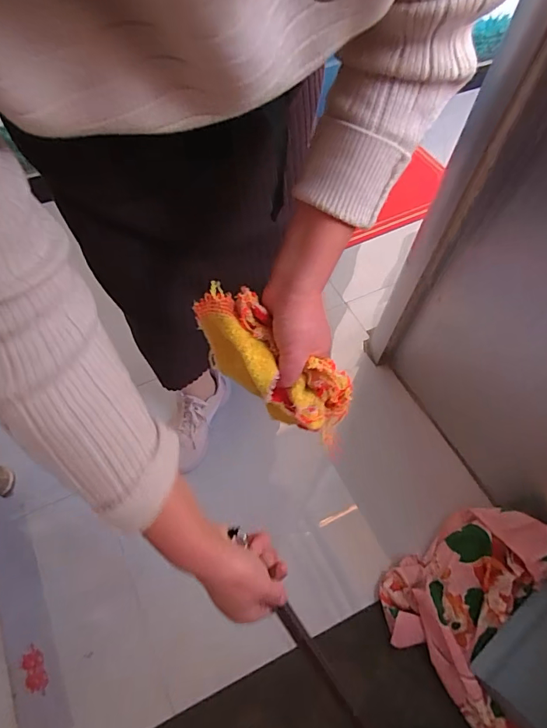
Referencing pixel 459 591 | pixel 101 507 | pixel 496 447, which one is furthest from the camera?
pixel 496 447

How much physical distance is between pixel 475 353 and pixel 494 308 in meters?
0.123

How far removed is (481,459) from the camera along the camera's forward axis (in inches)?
39.52

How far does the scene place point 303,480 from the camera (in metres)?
2.168

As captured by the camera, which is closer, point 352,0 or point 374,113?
point 352,0

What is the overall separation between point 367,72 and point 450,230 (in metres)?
0.486

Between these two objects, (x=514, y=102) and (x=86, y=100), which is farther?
(x=514, y=102)

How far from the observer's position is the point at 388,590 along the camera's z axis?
2.835 feet

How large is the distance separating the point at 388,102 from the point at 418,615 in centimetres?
86.5

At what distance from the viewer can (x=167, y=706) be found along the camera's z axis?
79.5cm

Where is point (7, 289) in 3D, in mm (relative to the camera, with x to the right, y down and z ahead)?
(-143, -40, 230)

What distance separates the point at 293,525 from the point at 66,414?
1.936m

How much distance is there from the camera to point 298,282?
0.396m

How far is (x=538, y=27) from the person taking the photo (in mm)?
486

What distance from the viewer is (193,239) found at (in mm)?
582

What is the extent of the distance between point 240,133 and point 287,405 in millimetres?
359

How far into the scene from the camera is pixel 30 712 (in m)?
0.657

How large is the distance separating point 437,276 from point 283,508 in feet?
4.996

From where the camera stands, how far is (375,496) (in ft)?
4.561

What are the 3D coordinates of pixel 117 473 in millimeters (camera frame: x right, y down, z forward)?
(-115, 81, 317)

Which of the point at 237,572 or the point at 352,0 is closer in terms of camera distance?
the point at 352,0

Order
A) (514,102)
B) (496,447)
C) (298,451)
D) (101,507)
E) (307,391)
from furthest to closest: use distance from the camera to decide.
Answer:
(298,451)
(496,447)
(514,102)
(307,391)
(101,507)

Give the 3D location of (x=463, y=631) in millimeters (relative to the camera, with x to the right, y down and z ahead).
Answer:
(357, 502, 803)
